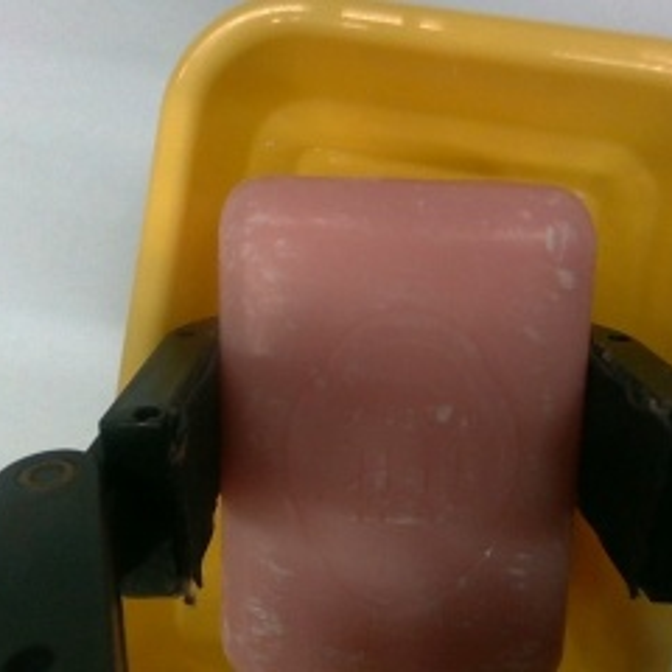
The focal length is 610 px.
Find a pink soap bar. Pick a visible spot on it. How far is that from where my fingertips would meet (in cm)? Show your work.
Where the fingertips would meet: at (380, 371), depth ≈ 11.2 cm
Pink soap bar: at (404, 287), depth ≈ 7.0 cm
Forward = object depth - fingertip depth = 7.0 - 11.2 = -4.2 cm
Right of the fingertips ≈ 0.0 cm
Down from the fingertips ≈ -1.2 cm
Distance = √(forward² + right² + down²) = √((-4.2)² + 0.0² + (-1.2)²) = 4.4 cm
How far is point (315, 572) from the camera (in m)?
0.077
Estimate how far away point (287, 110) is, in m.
0.108
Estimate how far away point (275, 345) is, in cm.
7.3
